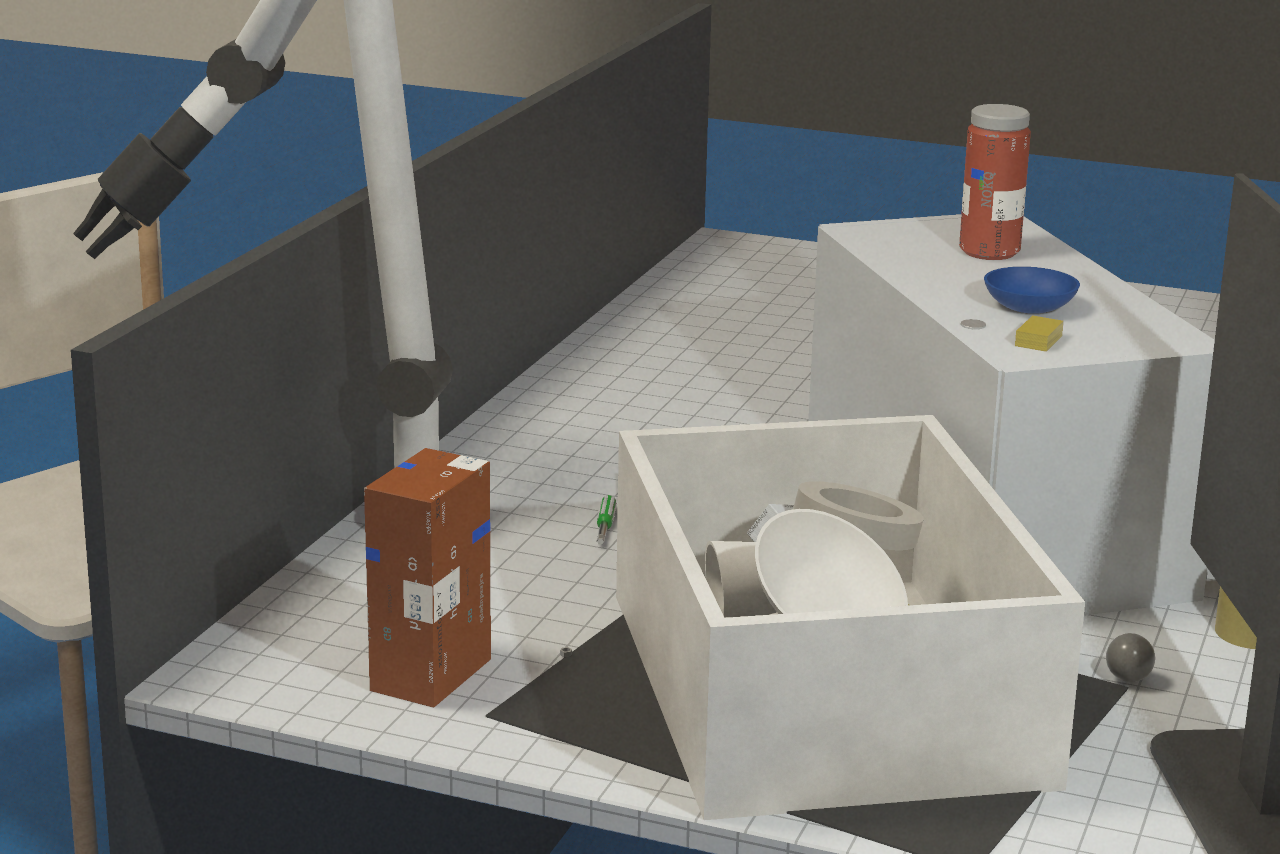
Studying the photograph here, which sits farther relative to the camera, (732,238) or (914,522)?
(732,238)

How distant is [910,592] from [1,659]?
185.9 centimetres

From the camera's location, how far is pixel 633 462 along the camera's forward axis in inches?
80.39

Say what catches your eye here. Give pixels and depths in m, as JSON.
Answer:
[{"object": "box", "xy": [428, 575], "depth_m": 1.921}, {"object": "jar", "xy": [995, 181], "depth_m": 2.301}]

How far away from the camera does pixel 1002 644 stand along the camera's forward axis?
5.900 ft

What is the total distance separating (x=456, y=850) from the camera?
9.039 feet

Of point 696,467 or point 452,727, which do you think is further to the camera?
point 696,467

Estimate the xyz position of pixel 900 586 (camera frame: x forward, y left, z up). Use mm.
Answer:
(1877, -213, -130)

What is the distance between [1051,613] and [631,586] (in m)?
0.438

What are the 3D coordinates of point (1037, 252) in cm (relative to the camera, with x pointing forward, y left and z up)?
(236.6, -40.9, 18.0)

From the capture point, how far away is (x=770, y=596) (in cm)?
180.2

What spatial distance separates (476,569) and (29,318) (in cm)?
121.2

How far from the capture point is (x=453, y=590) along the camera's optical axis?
196.0 centimetres

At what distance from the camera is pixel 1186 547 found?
2.162 metres

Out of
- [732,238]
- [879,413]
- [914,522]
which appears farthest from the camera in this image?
[732,238]

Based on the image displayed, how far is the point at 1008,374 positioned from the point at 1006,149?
344 mm

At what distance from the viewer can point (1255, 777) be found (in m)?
1.823

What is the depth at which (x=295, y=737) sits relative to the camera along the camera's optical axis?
1923 mm
